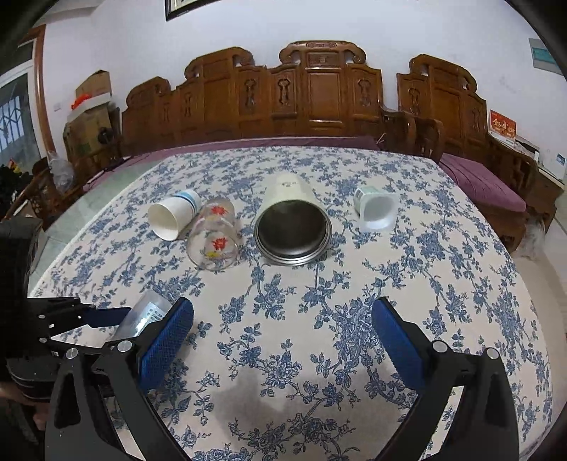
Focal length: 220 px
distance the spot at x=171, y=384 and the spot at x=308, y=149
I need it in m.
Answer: The distance separating the spot at x=171, y=384 and the spot at x=308, y=149 is roughly 0.667 m.
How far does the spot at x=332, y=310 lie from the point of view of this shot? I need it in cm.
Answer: The range from the camera to the spot at x=332, y=310 is 22.2 cm.
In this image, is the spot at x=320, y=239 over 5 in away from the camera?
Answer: Yes
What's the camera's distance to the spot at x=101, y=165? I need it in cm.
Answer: Looking through the camera, the spot at x=101, y=165 is about 130.4 cm away.
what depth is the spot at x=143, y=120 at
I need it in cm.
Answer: From the lens, the spot at x=143, y=120 is about 137.1 cm away.
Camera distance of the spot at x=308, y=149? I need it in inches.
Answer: From where the picture was taken, the spot at x=308, y=149 is about 25.2 in away.
